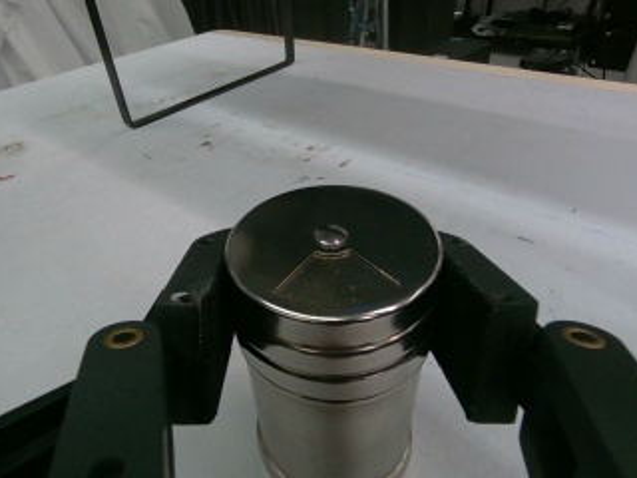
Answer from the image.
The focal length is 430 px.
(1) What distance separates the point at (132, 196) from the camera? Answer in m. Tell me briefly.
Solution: Approximately 0.25 metres.
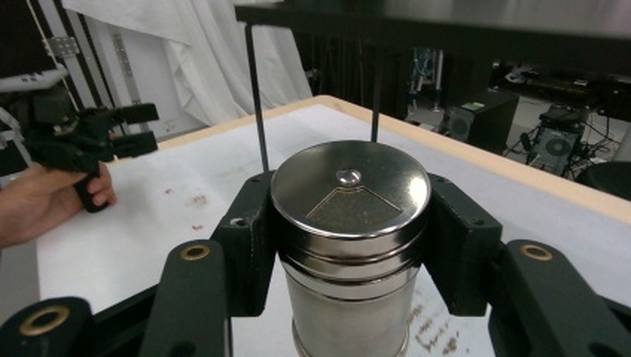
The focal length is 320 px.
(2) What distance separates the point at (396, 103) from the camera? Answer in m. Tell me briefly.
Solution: Approximately 2.20 metres.
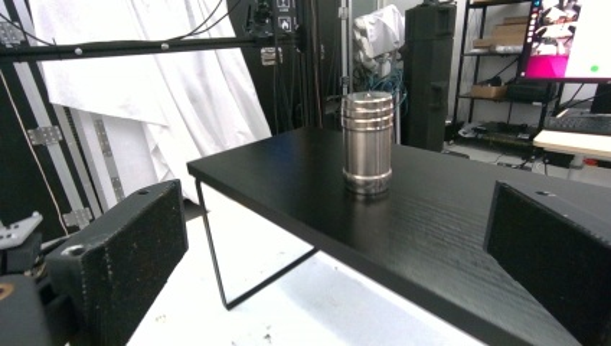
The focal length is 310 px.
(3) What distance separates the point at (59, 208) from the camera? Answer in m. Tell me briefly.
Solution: Approximately 1.56 metres.
